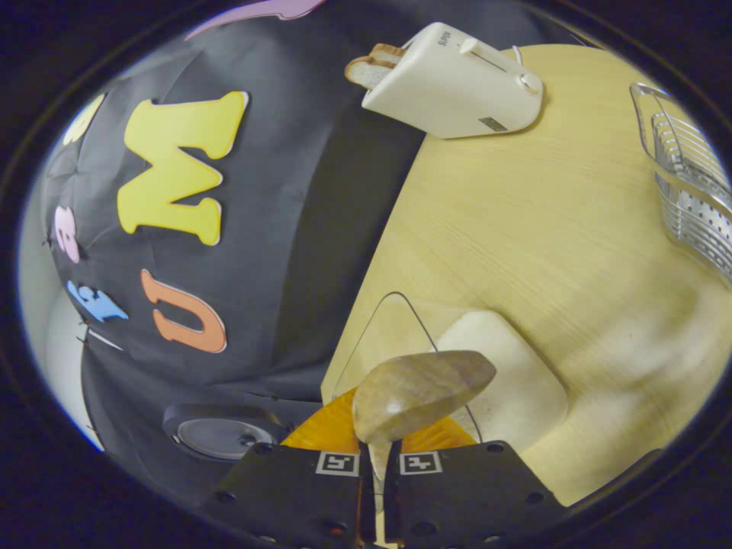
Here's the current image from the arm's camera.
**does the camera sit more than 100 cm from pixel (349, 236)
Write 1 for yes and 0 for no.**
0

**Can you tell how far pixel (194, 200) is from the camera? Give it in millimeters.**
roughly 391 mm

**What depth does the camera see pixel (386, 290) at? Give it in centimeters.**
roughly 47 cm

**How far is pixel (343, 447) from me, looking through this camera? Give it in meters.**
roughly 0.07 m

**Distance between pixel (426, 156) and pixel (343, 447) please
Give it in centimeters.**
roughly 50 cm

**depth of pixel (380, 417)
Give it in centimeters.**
roughly 8 cm

